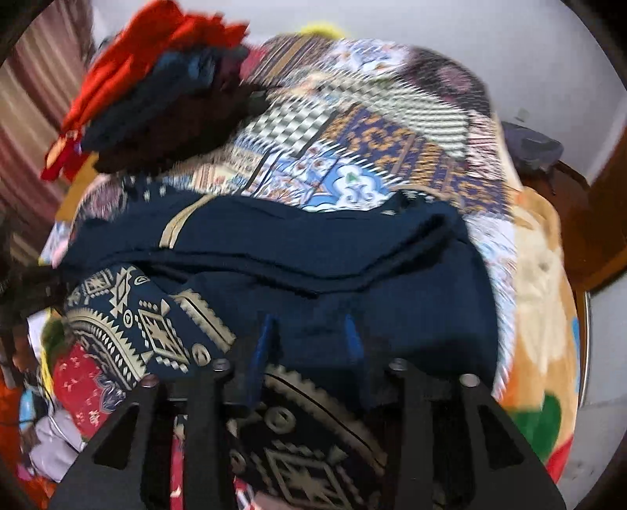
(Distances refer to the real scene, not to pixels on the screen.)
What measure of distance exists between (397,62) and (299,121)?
1.161ft

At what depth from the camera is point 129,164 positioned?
0.295 metres

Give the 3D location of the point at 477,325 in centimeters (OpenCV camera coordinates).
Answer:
(9.2, 3.5, 10.3)

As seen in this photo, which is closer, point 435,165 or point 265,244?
point 265,244

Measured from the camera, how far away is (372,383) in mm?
69

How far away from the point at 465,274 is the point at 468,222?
4.97 inches

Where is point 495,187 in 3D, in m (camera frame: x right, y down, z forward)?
(0.259, -0.098, 0.245)

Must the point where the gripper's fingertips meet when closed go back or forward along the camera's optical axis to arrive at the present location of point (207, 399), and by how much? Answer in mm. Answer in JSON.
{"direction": "back", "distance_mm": 70}

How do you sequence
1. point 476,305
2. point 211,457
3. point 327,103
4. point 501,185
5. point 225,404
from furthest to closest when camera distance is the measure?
1. point 327,103
2. point 501,185
3. point 476,305
4. point 225,404
5. point 211,457

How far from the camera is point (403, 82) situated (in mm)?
387

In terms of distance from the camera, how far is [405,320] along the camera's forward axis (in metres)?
0.113

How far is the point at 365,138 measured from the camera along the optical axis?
0.293 metres

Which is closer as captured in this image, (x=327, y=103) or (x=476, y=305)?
(x=476, y=305)

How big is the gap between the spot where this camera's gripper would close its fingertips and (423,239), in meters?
0.083

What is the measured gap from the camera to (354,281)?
0.404ft

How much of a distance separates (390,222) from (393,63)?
52.9 cm

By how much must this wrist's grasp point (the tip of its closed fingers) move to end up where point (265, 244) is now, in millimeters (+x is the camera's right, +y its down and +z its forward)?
(-23, -45, 6)

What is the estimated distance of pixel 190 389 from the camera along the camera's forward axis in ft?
0.208

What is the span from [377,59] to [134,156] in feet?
1.810

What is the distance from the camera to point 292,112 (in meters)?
0.314

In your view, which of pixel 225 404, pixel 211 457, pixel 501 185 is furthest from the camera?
pixel 501 185

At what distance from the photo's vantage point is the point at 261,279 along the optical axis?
0.434 ft

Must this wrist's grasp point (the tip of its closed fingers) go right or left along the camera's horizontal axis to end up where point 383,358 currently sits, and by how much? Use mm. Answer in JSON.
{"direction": "right", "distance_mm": 28}

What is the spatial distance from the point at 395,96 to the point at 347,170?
0.862 ft

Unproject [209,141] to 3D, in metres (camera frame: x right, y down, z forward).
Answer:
(-0.148, -0.184, 0.322)

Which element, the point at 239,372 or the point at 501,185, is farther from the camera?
the point at 501,185
